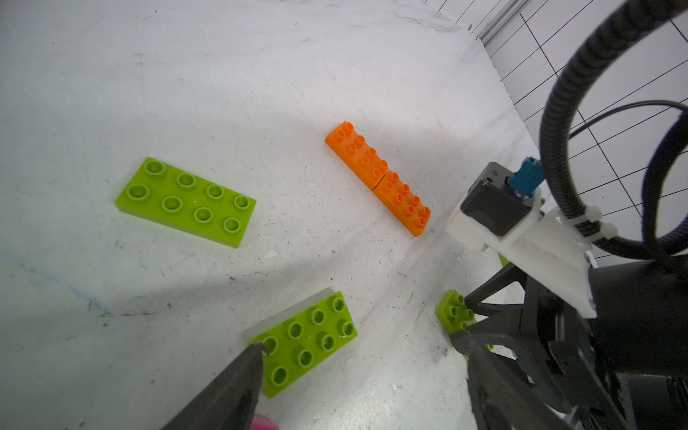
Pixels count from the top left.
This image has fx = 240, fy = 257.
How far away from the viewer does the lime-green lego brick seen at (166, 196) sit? 13.6 centimetres.
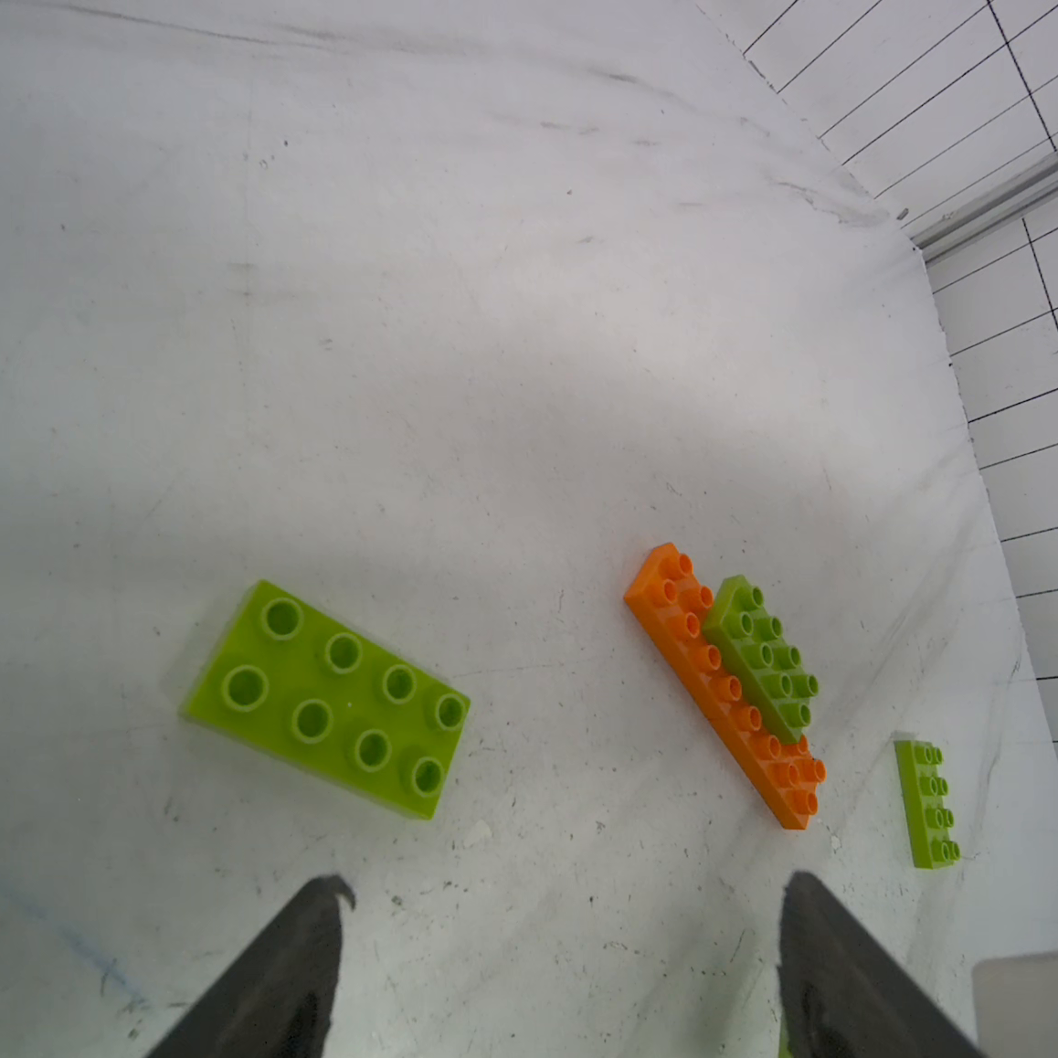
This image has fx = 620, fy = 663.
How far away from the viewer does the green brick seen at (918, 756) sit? 36.0 centimetres.
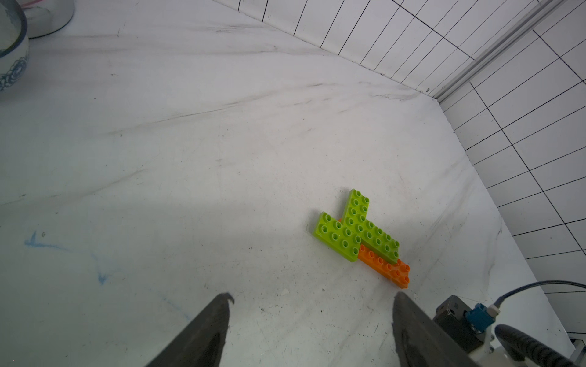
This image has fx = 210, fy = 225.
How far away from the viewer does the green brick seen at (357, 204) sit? 28.9 centimetres.
